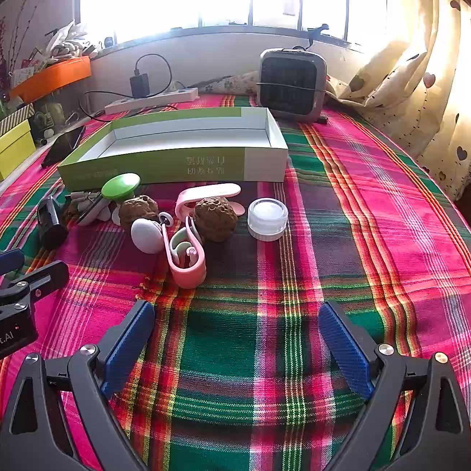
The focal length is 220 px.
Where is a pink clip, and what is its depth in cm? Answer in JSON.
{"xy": [192, 195], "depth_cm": 15.3}
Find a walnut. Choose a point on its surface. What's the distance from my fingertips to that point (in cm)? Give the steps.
Where the fingertips would meet: pixel (236, 304), depth ≈ 12.9 cm
Walnut: pixel (214, 216), depth ≈ 13.6 cm
Ahead = object depth - fingertip depth = 13.6 - 12.9 = 0.7 cm
Right of the fingertips ≈ -1.3 cm
Down from the fingertips ≈ -5.3 cm
Distance = sqrt(ahead^2 + right^2 + down^2) = sqrt(0.7^2 + (-1.3)^2 + (-5.3)^2) = 5.5 cm
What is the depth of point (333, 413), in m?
0.076
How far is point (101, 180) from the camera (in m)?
0.197
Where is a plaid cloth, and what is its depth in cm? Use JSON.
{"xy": [236, 383], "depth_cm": 9.1}
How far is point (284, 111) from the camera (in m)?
0.326
